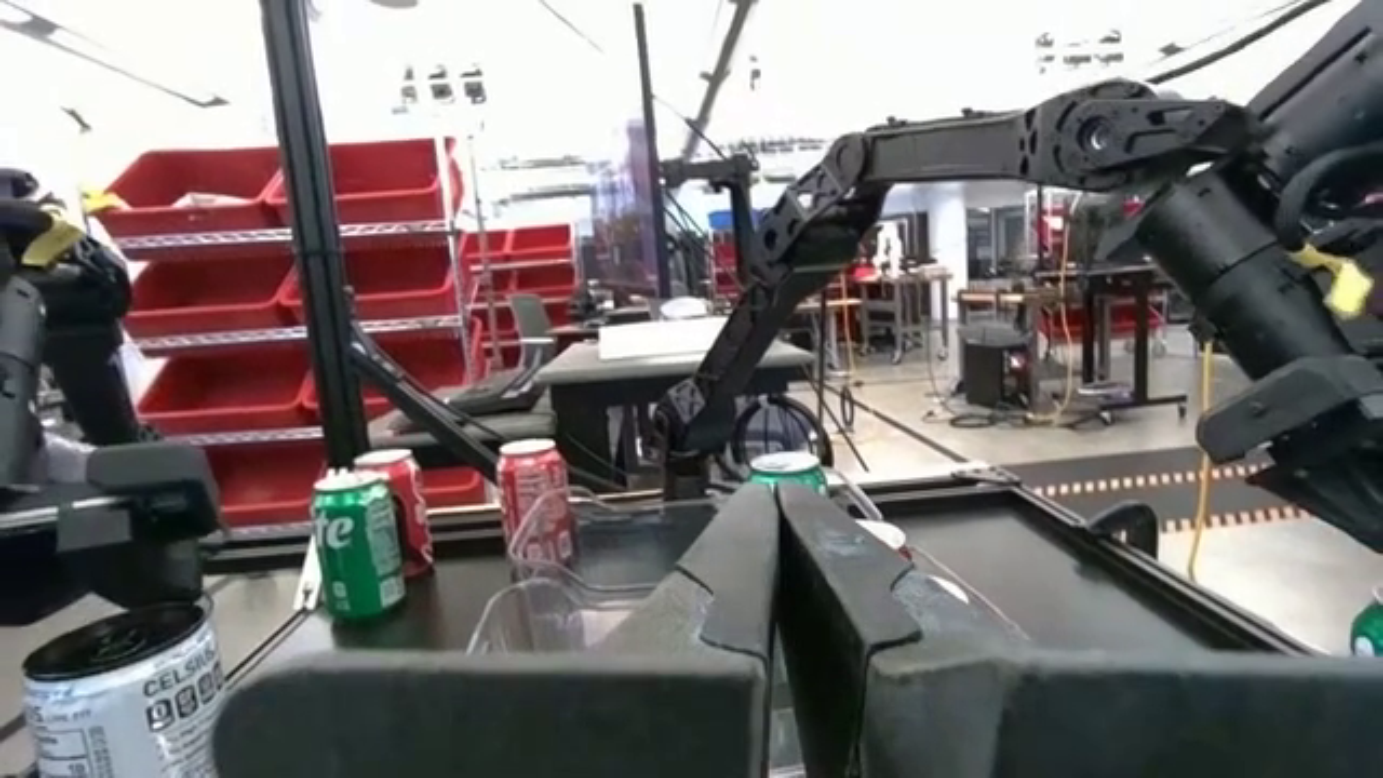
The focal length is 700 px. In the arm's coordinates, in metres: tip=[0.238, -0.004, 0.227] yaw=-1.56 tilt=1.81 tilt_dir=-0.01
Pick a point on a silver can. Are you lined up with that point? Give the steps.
Silver can: at (122, 679)
Spot straight below the gripper: below the image
Offset right in the image ≈ -0.226 m
Offset up in the image ≈ 0.127 m
Image right, in the arm's axes = (cos(yaw), sin(yaw)) = (cos(-1.56), sin(-1.56)) = (0.011, -1.000)
Image up, in the arm's axes = (-sin(yaw), cos(yaw)) = (1.000, 0.011)
Move = offset right × image right + offset up × image up = -0.226 × (0.011, -1.000) + 0.127 × (1.000, 0.011) = (0.125, 0.227) m
Target = tip + move = (0.238, -0.004) + (0.125, 0.227) = (0.363, 0.223) m
Length of the move = √(0.125² + 0.227²) = 0.259 m
Lined up (within 0.02 m)? 0.259 ≥ 0.02, so no
